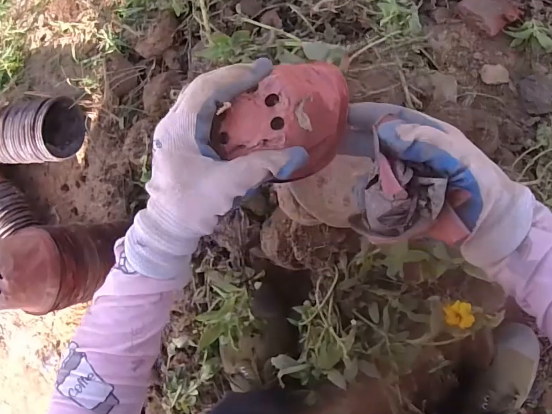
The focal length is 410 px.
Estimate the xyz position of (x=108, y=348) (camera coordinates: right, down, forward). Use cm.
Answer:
(-12.7, 9.9, 27.4)

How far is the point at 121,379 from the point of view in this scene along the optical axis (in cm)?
27.7

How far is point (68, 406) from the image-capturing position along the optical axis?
25.7 cm

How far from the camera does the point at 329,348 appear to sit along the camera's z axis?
14.87 inches

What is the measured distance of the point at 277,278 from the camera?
53.6 cm

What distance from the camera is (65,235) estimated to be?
0.435 metres

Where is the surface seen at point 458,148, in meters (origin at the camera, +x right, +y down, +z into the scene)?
(0.115, -0.041, 0.243)

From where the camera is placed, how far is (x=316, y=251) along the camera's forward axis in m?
0.410

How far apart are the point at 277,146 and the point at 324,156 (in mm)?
45

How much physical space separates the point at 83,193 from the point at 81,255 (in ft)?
0.687

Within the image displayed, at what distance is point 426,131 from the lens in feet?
0.801

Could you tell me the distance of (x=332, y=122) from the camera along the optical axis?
293mm

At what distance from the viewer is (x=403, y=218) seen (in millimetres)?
260

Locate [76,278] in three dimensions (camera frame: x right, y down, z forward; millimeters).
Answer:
(-231, 73, 427)

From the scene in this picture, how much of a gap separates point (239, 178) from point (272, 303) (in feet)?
0.911

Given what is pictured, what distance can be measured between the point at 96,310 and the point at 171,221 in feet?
0.309
